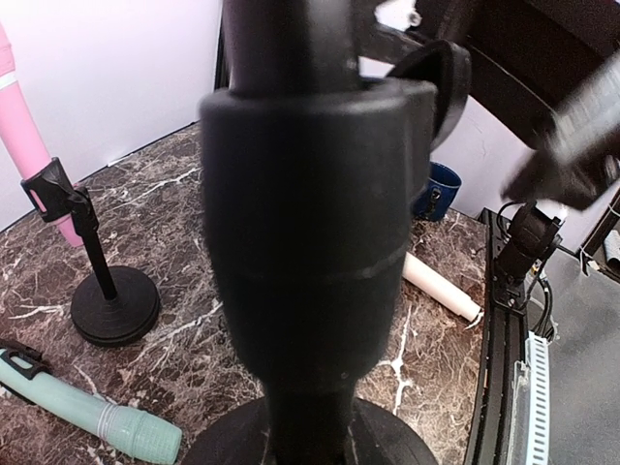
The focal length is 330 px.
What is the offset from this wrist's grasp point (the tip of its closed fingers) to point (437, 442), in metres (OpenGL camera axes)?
(0.141, -0.167, -0.193)

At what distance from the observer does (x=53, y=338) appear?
0.292 meters

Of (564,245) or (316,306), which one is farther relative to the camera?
(564,245)

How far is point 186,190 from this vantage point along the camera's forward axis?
543 mm

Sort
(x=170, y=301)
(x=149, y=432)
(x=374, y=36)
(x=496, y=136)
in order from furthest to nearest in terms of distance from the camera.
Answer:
(x=496, y=136) > (x=170, y=301) > (x=149, y=432) > (x=374, y=36)

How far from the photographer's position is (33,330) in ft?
0.951

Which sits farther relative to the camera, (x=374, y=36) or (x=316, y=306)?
(x=374, y=36)

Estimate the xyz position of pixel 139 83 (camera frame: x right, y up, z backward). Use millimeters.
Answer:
(-331, 306, -574)

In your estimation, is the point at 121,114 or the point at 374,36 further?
the point at 121,114

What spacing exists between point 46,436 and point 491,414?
48.6cm

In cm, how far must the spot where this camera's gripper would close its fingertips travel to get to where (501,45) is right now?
15.2

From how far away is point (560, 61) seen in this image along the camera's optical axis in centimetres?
8.6

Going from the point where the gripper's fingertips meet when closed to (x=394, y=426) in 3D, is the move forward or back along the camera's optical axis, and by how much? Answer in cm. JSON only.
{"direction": "back", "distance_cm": 2.1}

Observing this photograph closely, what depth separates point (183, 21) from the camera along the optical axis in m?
0.591

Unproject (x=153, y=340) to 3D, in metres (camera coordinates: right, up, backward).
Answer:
(-0.163, -0.117, -0.328)

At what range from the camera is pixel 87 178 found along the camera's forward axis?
0.553 m

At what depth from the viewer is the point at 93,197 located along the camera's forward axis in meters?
0.486

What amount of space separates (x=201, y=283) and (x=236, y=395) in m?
0.153

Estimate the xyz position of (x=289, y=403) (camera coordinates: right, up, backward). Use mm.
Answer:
(-2, -30, -53)

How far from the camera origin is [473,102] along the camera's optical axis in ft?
1.930

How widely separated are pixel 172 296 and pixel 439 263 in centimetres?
40.6

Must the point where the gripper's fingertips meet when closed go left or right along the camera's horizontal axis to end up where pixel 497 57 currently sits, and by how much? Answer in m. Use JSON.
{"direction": "right", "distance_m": 0.078}

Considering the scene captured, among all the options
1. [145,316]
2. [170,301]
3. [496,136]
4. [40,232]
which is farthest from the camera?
[496,136]

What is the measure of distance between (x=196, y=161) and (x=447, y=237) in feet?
1.640

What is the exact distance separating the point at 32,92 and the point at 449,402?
72.7 centimetres

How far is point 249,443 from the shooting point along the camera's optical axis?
0.064m

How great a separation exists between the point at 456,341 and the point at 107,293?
0.434 meters
